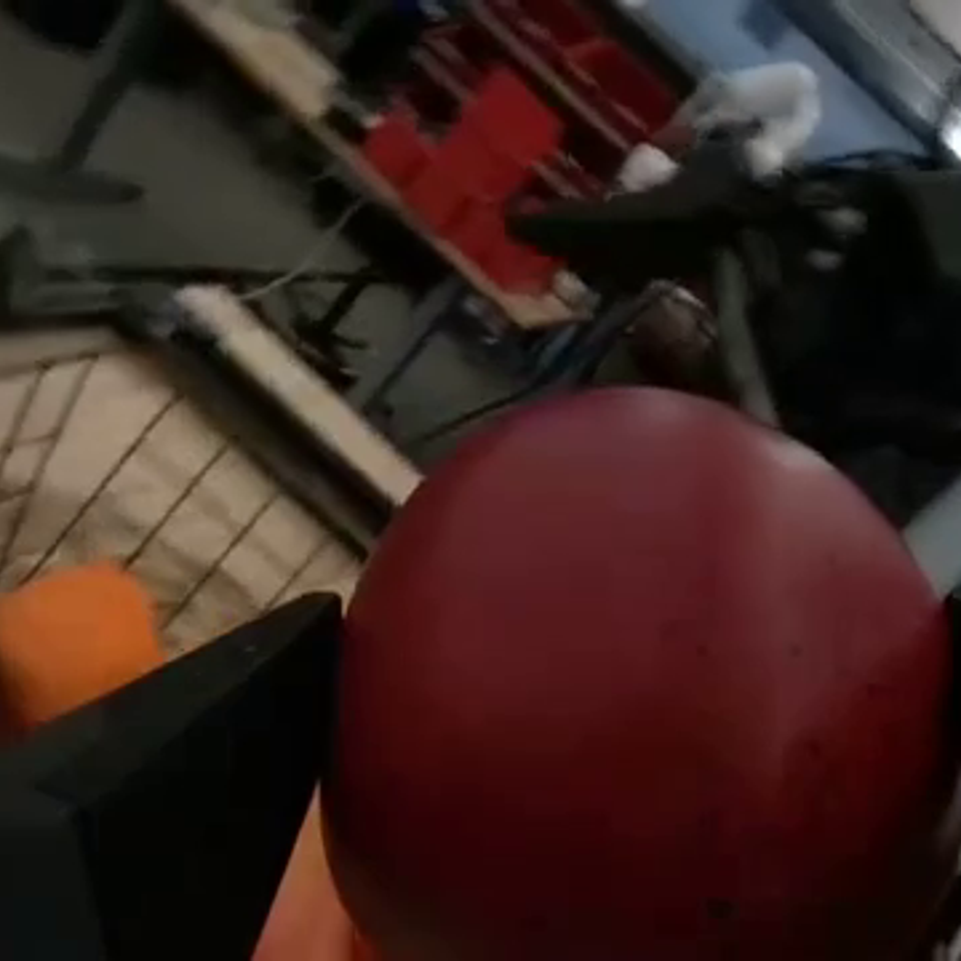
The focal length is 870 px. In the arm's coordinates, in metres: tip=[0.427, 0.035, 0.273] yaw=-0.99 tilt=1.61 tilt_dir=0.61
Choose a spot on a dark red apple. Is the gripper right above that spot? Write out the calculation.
Dark red apple: pixel (633, 679)
Where the gripper would land: (654, 638)
Error right in the picture ≈ -0.010 m
Error up in the picture ≈ -0.027 m
Picture right, in the arm's axes = (cos(yaw), sin(yaw)) = (cos(-0.99), sin(-0.99)) = (0.549, -0.836)
Picture up, in the arm's axes = (-sin(yaw), cos(yaw)) = (0.836, 0.549)
Move = error right * picture right + error up * picture up = -0.010 * (0.549, -0.836) + (-0.027) * (0.836, 0.549) = (-0.028, -0.006) m
Target = tip + move = (0.427, 0.035) + (-0.028, -0.006) = (0.399, 0.029) m
Distance to move = sqrt((-0.028)^2 + (-0.006)^2) = 0.029 m
Lined up (within 0.02 m)? 0.029 >= 0.02, so no
